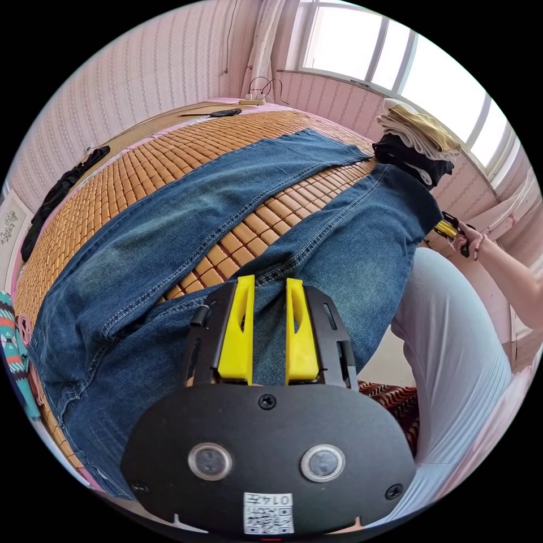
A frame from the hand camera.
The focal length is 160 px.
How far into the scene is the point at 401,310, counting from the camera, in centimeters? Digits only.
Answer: 30.7
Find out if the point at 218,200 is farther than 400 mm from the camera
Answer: no
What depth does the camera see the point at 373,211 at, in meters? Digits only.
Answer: 0.284
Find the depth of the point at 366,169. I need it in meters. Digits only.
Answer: 0.404
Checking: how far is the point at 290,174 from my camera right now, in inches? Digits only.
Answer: 12.3
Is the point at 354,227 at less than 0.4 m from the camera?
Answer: yes
